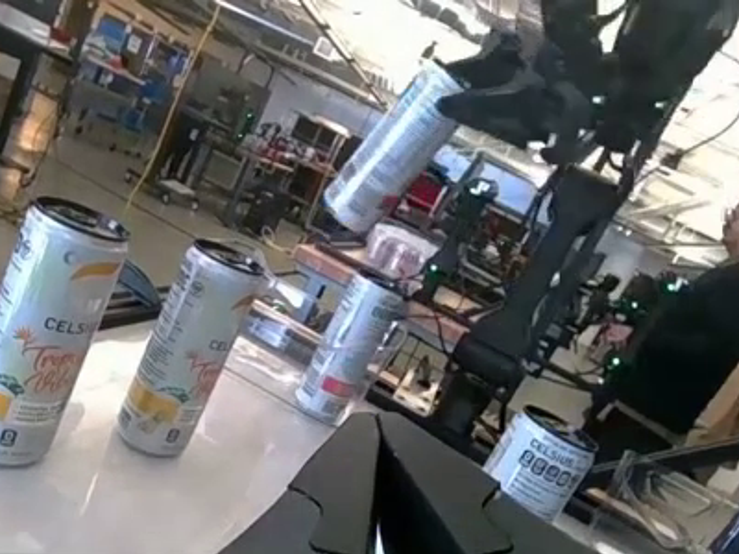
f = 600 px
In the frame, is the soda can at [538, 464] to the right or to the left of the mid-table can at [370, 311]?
right
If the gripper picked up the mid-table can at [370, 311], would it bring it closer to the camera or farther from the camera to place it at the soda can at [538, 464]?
closer
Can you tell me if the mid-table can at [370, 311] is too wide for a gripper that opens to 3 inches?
no
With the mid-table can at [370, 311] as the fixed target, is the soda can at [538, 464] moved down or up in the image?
up
